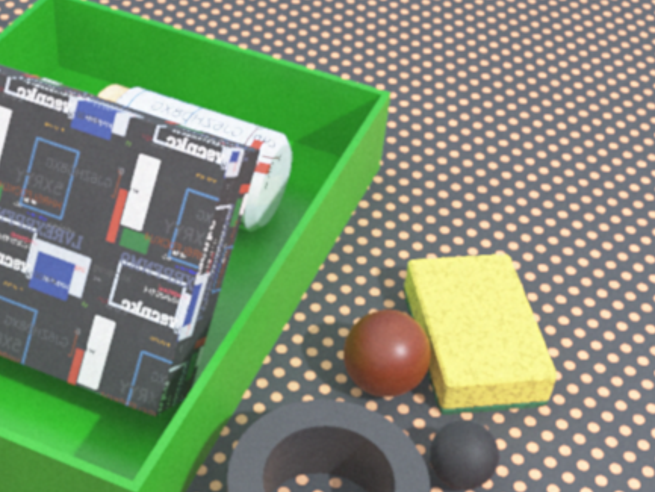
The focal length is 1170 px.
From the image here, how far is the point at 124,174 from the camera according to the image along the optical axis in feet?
2.29

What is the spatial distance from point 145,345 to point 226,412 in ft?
0.24

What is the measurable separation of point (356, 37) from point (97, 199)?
17.47 inches

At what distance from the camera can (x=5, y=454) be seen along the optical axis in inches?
25.60

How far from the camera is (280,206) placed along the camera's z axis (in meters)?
0.90

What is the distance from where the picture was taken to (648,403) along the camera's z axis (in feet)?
2.61

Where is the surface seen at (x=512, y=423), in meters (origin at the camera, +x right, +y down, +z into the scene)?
(0.121, 0.116, 0.772)

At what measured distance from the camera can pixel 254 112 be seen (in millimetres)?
955

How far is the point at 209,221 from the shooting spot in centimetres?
68.8

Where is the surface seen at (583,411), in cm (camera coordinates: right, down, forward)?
(17.0, 10.9, 78.5)

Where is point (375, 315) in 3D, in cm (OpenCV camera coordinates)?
(3.1, 4.5, 75.8)

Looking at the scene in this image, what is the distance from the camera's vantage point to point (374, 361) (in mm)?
742

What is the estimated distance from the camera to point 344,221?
88.8cm

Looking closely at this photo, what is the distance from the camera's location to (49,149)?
0.71 metres
